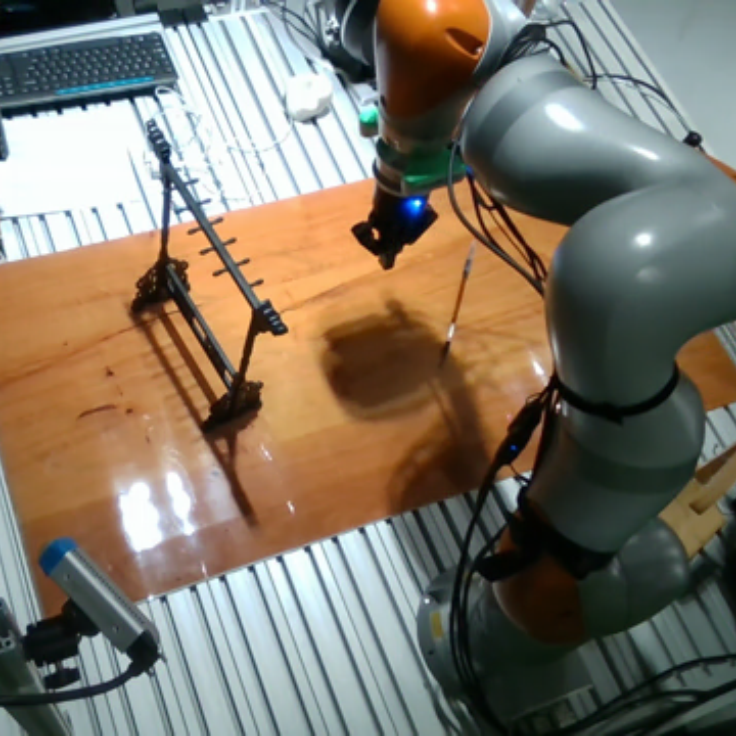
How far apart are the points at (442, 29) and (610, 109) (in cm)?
20.8
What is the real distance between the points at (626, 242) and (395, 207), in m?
0.491
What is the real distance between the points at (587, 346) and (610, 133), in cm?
21.1
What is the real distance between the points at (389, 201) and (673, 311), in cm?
51.8
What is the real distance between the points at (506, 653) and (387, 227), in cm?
57.0
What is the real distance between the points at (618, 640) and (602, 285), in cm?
42.8
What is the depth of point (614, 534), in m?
0.903
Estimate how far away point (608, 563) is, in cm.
92.1
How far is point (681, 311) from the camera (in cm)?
75.2
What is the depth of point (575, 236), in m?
0.786
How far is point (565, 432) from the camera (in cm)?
90.7
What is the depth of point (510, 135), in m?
0.882
